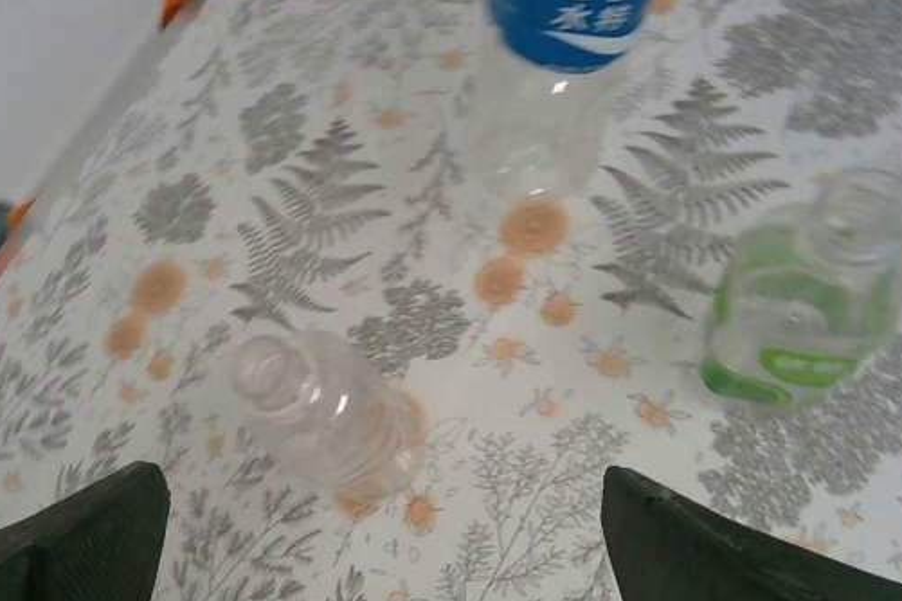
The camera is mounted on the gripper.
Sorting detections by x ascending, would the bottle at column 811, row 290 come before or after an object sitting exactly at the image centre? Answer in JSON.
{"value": "after"}
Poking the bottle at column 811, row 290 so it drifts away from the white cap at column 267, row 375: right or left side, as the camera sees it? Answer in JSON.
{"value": "left"}
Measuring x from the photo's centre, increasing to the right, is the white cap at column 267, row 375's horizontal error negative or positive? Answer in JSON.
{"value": "negative"}
